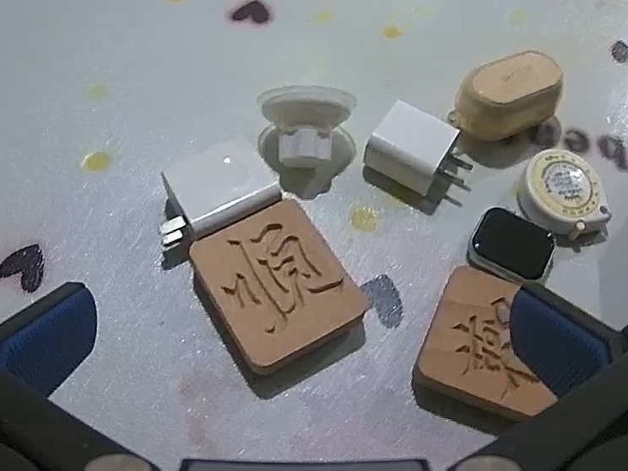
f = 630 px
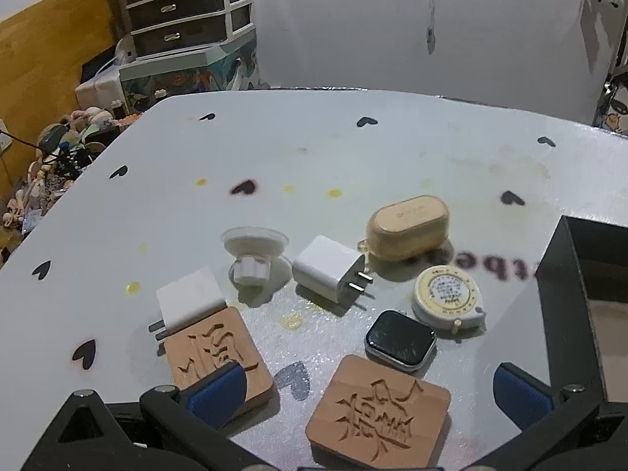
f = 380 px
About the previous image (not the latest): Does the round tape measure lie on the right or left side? right
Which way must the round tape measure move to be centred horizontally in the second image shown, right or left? left
